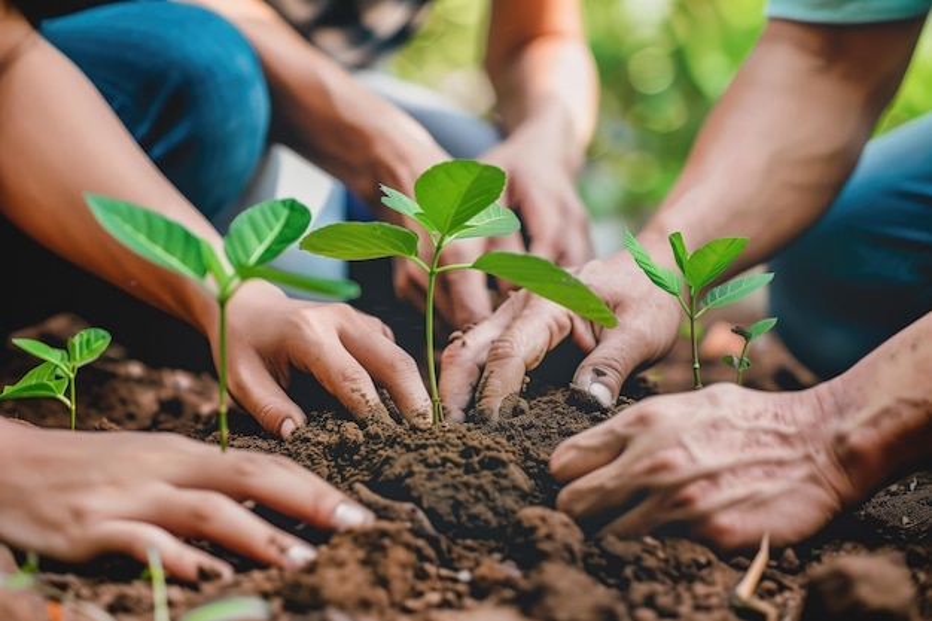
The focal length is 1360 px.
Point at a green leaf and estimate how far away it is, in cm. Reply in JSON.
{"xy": [547, 283], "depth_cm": 69.4}
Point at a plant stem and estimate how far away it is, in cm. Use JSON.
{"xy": [431, 335], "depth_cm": 73.2}
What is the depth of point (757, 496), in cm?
70.4
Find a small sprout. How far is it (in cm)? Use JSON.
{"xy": [447, 222], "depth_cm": 70.3}
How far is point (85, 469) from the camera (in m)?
0.667
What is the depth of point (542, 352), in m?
0.848
